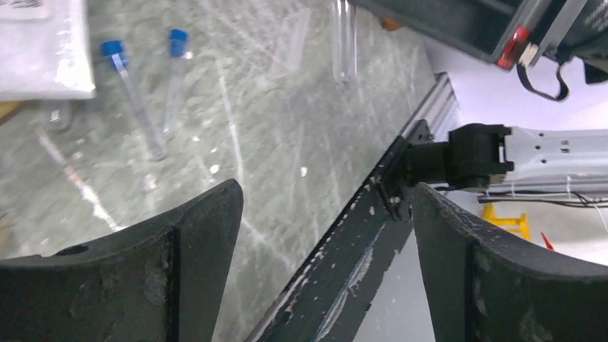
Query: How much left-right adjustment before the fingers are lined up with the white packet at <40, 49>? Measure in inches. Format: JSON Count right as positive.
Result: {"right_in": -6.0}
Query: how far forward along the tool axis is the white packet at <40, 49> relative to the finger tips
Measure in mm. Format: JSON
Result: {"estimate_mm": 76}
